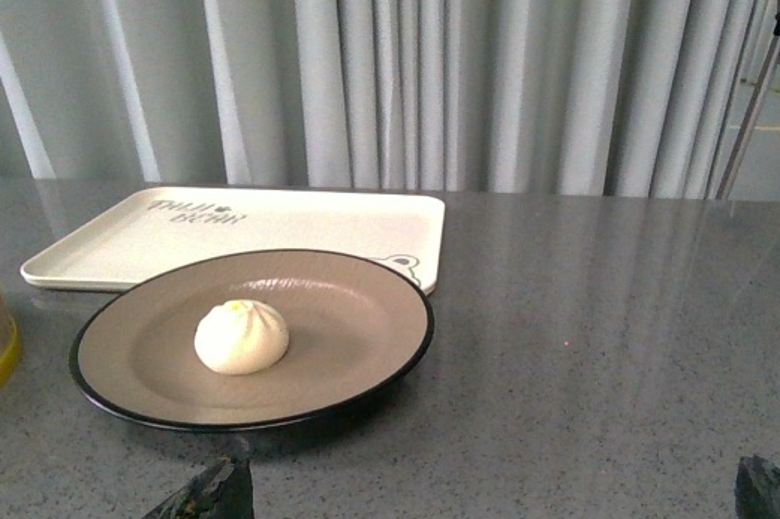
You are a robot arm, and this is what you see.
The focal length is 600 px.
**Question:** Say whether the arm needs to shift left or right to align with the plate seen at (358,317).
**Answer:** Left.

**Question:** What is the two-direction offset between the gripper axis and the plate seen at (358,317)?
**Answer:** Left by 2 inches, then down by 5 inches.

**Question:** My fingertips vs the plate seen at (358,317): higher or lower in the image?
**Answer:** Lower.

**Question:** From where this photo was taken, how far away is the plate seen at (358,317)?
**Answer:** Around 17 inches.

